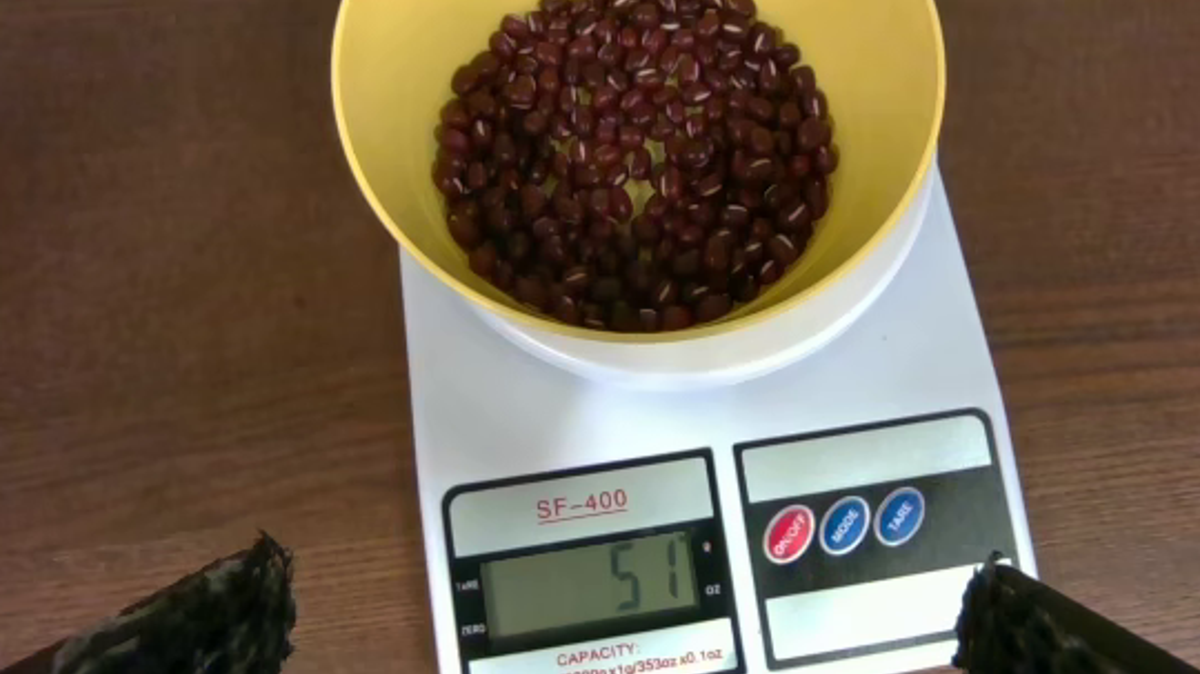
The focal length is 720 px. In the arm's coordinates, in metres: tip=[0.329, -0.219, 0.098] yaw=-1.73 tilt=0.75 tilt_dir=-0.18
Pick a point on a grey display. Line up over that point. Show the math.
Grey display: pixel (605, 581)
Going straight down, the gripper lands at: (626, 579)
Error right in the image ≈ -0.006 m
Error up in the image ≈ -0.001 m
Image right, in the arm's axes = (cos(yaw), sin(yaw)) = (cos(-1.73), sin(-1.73)) = (-0.159, -0.987)
Image up, in the arm's axes = (-sin(yaw), cos(yaw)) = (0.987, -0.159)
Move = error right · image right + error up · image up = -0.006 · (-0.159, -0.987) + (-0.001) · (0.987, -0.159) = (0.000, 0.006) m
Target = tip + move = (0.329, -0.219) + (0.000, 0.006) = (0.329, -0.213) m
Distance to move = √(0.000² + 0.006²) = 0.006 m
Lined up already (within 0.02 m)? 0.006 < 0.02, so yes
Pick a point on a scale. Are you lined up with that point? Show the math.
Scale: pixel (710, 548)
Going straight down, the gripper lands at: (626, 579)
Error right in the image ≈ 0.020 m
Error up in the image ≈ 0.007 m
Image right, in the arm's axes = (cos(yaw), sin(yaw)) = (cos(-1.73), sin(-1.73)) = (-0.159, -0.987)
Image up, in the arm's axes = (-sin(yaw), cos(yaw)) = (0.987, -0.159)
Move = error right · image right + error up · image up = 0.020 · (-0.159, -0.987) + 0.007 · (0.987, -0.159) = (0.004, -0.021) m
Target = tip + move = (0.329, -0.219) + (0.004, -0.021) = (0.333, -0.240) m
Distance to move = √(0.004² + (-0.021)²) = 0.021 m
Lined up (within 0.02 m)? 0.021 ≥ 0.02, so no
